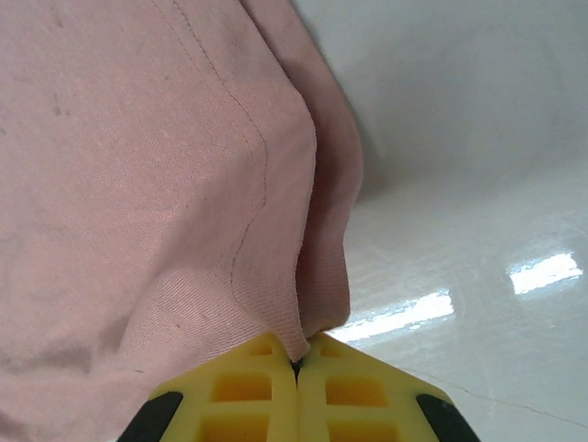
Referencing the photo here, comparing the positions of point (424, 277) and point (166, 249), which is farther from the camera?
point (166, 249)

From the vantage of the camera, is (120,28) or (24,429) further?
(24,429)

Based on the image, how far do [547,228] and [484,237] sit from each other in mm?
18

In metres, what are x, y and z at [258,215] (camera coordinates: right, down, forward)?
(-0.012, -0.002, 0.121)

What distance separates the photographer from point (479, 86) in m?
0.108

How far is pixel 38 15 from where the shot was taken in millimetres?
145

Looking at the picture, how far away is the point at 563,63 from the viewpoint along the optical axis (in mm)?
101

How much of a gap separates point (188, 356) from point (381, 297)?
0.256 feet

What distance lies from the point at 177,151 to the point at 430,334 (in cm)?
11.7

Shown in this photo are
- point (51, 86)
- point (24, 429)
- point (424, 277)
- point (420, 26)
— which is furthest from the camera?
point (24, 429)

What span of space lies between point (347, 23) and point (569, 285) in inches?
4.27

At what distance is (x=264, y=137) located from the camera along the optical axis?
0.126 m

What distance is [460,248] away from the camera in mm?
124

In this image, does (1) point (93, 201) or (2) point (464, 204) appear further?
(1) point (93, 201)

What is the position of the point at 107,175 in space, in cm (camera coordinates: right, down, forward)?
(-7.9, -1.9, 15.7)

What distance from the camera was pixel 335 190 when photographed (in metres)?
0.119

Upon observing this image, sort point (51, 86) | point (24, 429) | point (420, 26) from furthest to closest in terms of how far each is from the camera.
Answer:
point (24, 429), point (51, 86), point (420, 26)

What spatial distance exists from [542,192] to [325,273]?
71mm

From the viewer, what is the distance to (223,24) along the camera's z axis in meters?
0.123

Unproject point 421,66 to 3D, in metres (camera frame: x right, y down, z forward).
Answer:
(0.039, -0.047, 0.111)

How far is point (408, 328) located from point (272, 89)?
0.099 metres

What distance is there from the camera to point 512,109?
0.353 ft

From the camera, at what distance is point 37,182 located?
171 millimetres
